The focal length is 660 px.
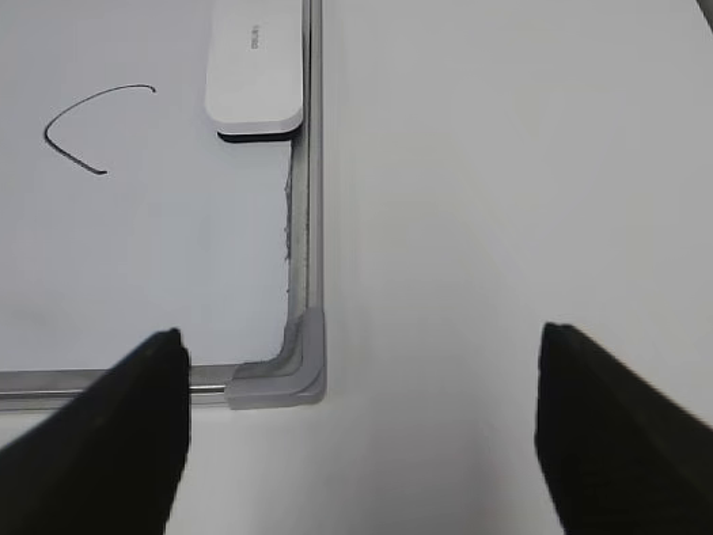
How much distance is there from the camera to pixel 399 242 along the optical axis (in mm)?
367

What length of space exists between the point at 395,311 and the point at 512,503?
105mm

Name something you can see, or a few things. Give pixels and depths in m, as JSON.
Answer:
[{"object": "white table", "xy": [515, 177], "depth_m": 0.392}]

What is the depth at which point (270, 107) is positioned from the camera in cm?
40.4

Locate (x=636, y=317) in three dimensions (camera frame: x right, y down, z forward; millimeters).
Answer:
(142, 25, 339)

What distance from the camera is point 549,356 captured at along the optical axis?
0.11 m

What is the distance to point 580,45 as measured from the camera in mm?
455

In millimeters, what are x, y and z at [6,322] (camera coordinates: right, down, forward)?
(-175, 27, 340)

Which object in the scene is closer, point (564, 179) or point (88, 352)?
point (88, 352)

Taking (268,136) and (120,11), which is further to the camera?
(120,11)

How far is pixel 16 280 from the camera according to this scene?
0.35 meters

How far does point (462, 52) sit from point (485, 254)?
16.9 cm

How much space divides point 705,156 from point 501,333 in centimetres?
18.1

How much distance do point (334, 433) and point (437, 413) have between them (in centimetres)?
4.9

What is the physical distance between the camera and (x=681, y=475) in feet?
0.24

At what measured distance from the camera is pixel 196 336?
331 mm

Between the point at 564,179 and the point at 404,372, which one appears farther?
the point at 564,179

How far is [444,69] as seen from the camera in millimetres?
444
